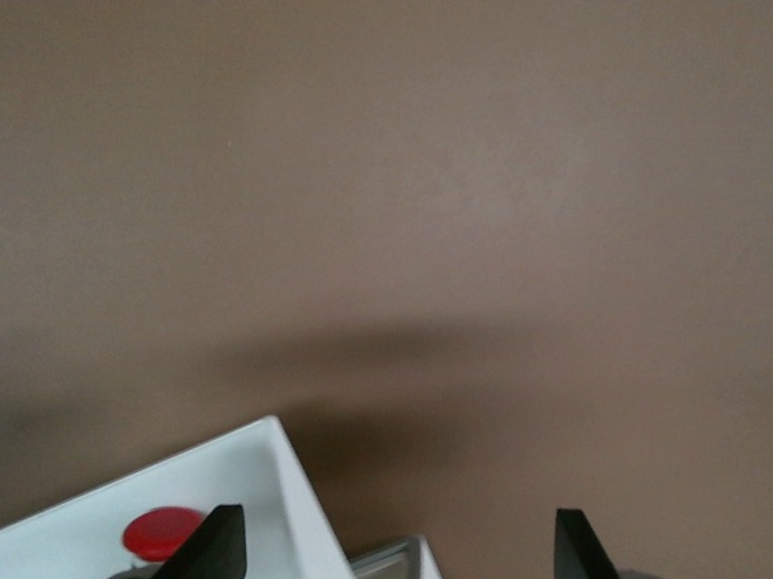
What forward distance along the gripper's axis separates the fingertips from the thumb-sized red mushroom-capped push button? 4.2 inches.
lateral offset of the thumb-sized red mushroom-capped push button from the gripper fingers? 5.3 inches to the left.
